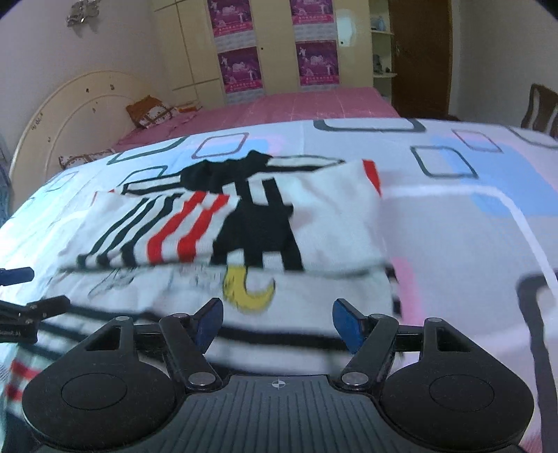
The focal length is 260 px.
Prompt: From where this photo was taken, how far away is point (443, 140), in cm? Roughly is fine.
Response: Approx. 41 centimetres

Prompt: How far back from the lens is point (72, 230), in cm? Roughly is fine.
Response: Approx. 36 centimetres

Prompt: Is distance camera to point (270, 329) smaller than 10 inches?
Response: Yes

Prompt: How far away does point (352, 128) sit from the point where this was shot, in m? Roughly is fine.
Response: Approx. 0.48 metres

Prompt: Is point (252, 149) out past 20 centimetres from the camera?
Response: Yes

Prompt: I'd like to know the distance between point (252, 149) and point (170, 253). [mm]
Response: Approx. 243 millimetres

